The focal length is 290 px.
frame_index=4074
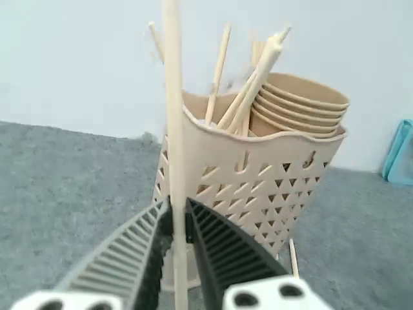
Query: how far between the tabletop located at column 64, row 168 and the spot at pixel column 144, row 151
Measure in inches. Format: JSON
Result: {"answer_in": 4.6}
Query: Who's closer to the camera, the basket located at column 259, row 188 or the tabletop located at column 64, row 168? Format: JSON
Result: {"answer": "basket"}
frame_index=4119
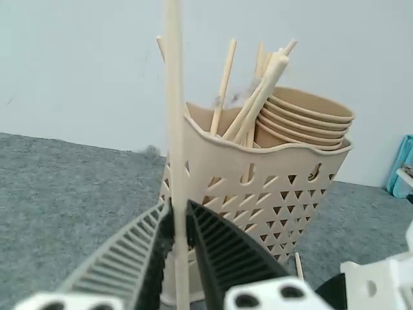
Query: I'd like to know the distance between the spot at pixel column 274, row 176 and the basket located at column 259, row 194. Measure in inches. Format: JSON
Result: {"answer_in": 0.7}
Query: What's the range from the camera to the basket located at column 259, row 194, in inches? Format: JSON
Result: {"answer_in": 8.9}
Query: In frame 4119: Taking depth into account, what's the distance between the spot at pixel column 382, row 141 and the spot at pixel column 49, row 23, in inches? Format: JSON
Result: {"answer_in": 22.3}
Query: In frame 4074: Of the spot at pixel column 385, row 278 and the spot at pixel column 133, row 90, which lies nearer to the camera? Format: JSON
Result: {"answer": "spot at pixel column 385, row 278"}
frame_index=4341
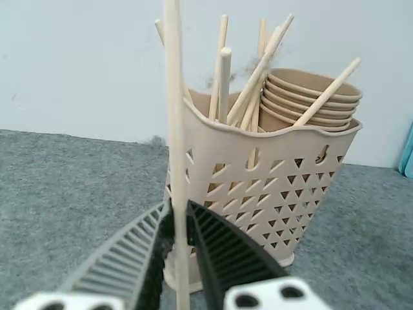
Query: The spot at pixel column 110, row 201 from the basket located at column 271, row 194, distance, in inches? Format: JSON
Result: {"answer_in": 7.4}
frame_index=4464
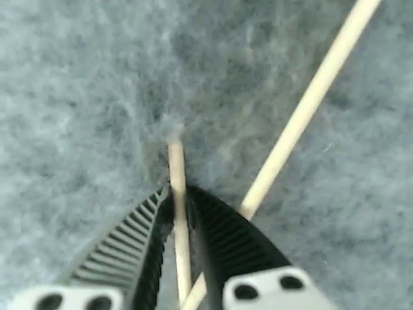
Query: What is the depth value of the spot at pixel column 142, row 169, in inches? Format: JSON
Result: {"answer_in": 5.2}
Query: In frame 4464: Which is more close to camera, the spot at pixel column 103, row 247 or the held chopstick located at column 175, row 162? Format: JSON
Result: {"answer": "spot at pixel column 103, row 247"}
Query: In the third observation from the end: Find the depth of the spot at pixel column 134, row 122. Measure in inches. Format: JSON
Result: {"answer_in": 18.1}
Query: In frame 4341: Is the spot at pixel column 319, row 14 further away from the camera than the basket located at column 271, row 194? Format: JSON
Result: {"answer": true}
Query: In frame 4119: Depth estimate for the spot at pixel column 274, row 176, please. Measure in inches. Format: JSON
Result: {"answer_in": 8.8}
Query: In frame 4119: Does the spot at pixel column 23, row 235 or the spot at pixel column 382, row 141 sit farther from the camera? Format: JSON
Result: {"answer": "spot at pixel column 382, row 141"}
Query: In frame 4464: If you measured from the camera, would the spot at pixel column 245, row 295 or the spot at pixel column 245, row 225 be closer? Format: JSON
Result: {"answer": "spot at pixel column 245, row 295"}
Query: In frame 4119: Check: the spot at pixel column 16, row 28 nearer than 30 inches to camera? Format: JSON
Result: {"answer": true}
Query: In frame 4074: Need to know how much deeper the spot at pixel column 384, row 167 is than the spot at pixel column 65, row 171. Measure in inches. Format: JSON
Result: {"answer_in": 8.0}
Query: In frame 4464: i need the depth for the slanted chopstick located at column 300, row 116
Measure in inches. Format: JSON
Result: {"answer_in": 4.8}
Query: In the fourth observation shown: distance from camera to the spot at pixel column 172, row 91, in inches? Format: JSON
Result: {"answer_in": 4.6}
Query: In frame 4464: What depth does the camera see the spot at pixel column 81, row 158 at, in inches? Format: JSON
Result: {"answer_in": 5.0}
